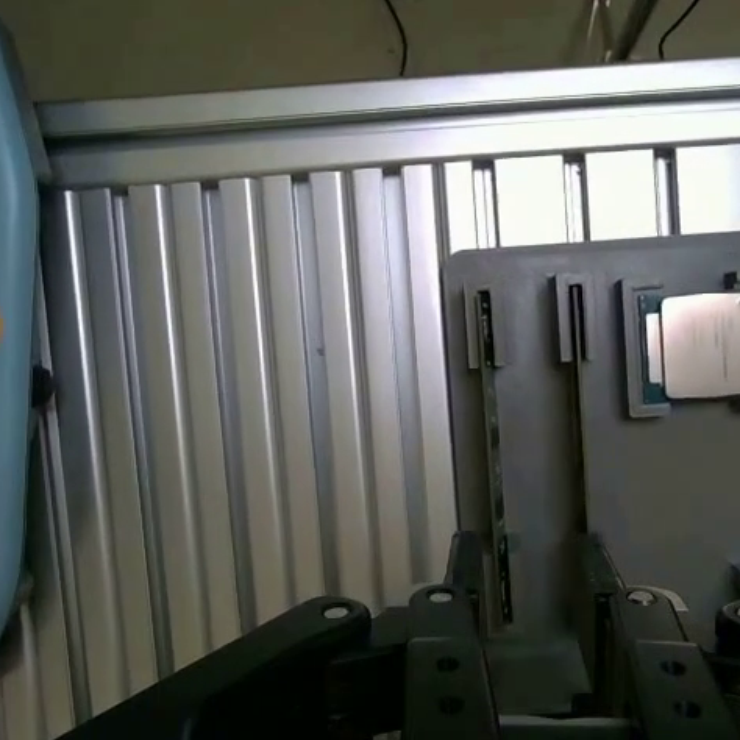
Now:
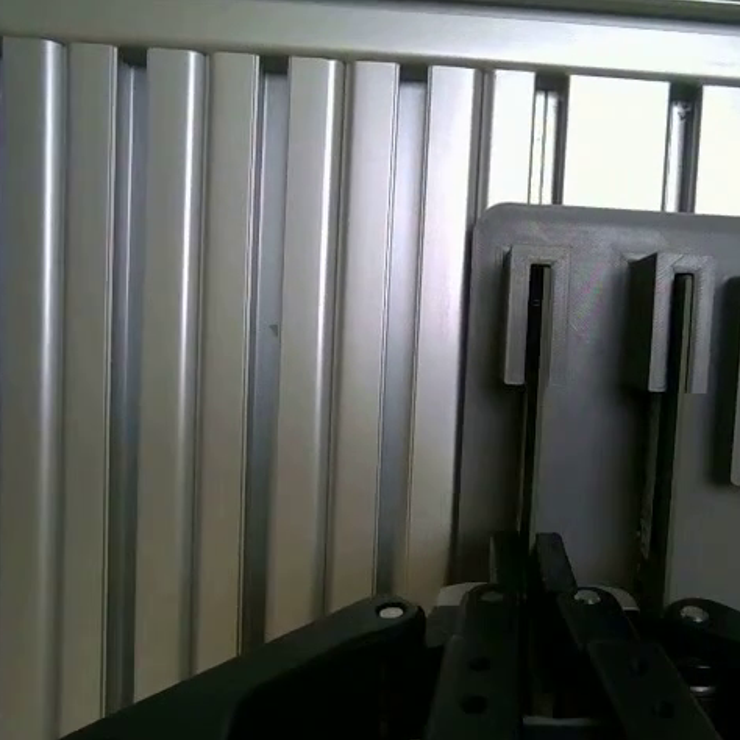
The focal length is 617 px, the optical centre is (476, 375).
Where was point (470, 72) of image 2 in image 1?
[428, 166]
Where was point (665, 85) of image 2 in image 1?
[559, 156]
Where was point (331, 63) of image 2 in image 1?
[337, 173]
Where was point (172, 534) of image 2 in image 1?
[269, 496]
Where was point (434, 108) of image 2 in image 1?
[408, 194]
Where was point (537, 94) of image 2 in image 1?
[476, 173]
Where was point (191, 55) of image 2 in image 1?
[246, 180]
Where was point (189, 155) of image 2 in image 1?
[252, 245]
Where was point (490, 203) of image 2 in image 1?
[452, 252]
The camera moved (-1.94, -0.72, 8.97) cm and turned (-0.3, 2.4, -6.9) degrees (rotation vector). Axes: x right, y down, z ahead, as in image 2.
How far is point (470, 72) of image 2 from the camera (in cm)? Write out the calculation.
In image 1: (428, 166)
Lens distortion: small
With the camera's turn undone = (428, 166) rotated by (0.3, -2.4, 6.9) degrees = (428, 156)
Disparity in y = 156 - 72 = 84 px
Pixels from centre = 156 - 375 = -219 px
Depth = (focal length * move down - pixels from centre * move ahead) / disparity = (617 * (-0.72) - (-219) * 8.97) / 84 = (-444.24 - (-1964.43)) / 84 = 1520.19 / 84 = 18.1 cm
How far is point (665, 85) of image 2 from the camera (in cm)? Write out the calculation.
In image 1: (559, 156)
Lens distortion: small
With the camera's turn undone = (559, 156) rotated by (0.3, -2.4, 6.9) degrees = (559, 164)
Disparity in x = 559 - 665 = -106 px
Pixels from centre = 559 - 476 = 83 px
Depth = (focal length * move right - pixels from centre * move ahead) / disparity = (617 * (-1.94) - 83 * 8.97) / (-106) = (-1196.98 - 744.51) / (-106) = -1941.49 / (-106) = 18.3 cm
